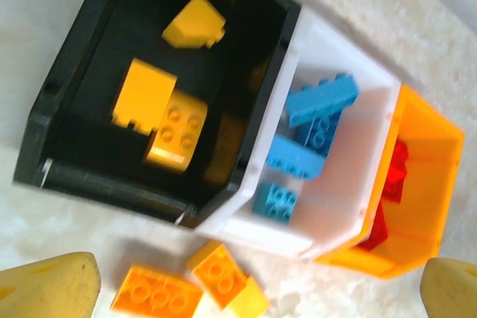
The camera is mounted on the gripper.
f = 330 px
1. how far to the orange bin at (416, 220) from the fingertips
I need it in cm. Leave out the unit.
31.4
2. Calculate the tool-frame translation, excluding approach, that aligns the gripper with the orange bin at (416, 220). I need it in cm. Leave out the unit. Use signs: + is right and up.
17.1, -14.9
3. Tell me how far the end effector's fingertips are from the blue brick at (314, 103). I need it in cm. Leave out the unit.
20.5
